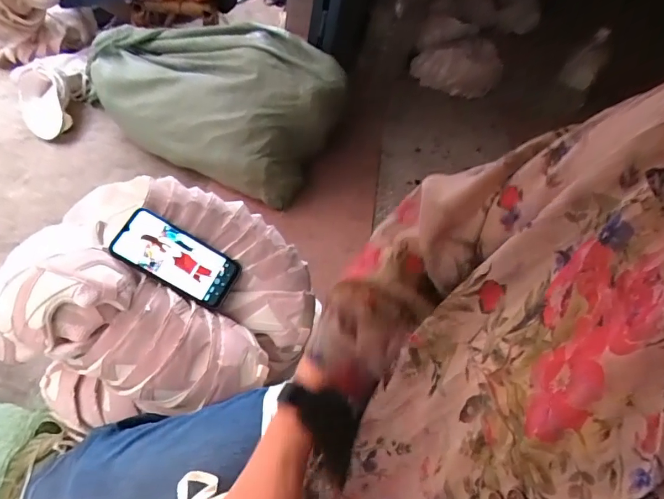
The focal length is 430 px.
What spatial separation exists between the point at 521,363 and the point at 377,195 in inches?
48.00

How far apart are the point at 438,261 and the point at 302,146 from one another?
39.66 inches

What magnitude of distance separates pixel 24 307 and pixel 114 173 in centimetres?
93.2

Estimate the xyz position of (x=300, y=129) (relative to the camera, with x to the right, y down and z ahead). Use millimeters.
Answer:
(-88, -339, 1220)

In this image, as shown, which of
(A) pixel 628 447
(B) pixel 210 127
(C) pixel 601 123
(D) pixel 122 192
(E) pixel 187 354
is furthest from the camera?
(B) pixel 210 127

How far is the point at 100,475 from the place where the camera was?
402mm

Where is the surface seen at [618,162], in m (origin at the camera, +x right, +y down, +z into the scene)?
(0.143, -0.043, 0.215)

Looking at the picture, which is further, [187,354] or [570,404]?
[187,354]

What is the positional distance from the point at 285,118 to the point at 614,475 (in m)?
1.116

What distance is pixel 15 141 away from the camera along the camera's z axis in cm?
135.5

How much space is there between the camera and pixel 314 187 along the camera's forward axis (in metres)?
1.362

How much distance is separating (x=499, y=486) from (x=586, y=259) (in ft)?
0.402

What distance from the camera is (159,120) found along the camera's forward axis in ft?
3.886

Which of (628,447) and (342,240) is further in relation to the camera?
(342,240)

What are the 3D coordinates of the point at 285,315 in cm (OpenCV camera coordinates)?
(-7.0, 9.9, 64.8)

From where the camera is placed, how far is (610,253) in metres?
0.204

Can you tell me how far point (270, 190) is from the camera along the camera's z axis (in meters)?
1.188

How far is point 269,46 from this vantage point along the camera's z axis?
1.222 m

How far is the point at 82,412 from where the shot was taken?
25.15 inches

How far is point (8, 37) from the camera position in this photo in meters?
1.455

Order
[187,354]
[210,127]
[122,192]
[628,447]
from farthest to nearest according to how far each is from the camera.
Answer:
[210,127] → [122,192] → [187,354] → [628,447]

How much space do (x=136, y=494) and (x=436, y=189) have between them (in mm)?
379

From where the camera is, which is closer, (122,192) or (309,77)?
(122,192)
